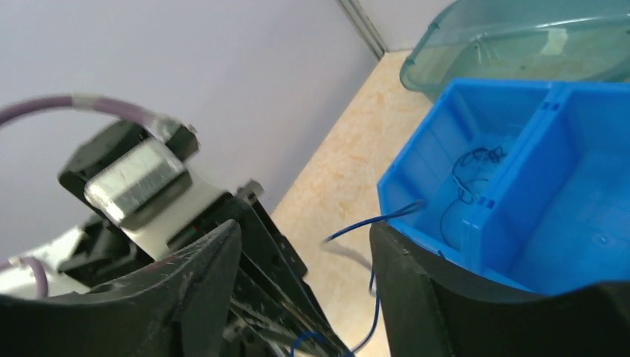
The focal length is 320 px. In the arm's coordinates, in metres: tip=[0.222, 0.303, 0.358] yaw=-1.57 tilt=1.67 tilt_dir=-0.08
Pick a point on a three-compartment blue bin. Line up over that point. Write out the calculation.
Three-compartment blue bin: pixel (512, 160)
Going straight down, the gripper lands: below the image
Error right in the image ≈ 0.114 m
Error up in the image ≈ 0.177 m
Image right, in the arm's axes = (cos(yaw), sin(yaw)) = (cos(-1.57), sin(-1.57)) = (0.001, -1.000)
Image up, in the arm's axes = (-sin(yaw), cos(yaw)) = (1.000, 0.001)
Move = error right × image right + error up × image up = 0.114 × (0.001, -1.000) + 0.177 × (1.000, 0.001) = (0.177, -0.114) m
Target = tip + move = (0.222, 0.303) + (0.177, -0.114) = (0.399, 0.189) m
Length of the move = √(0.177² + (-0.114)²) = 0.211 m
Already lined up (within 0.02 m)? 0.211 ≥ 0.02, so no
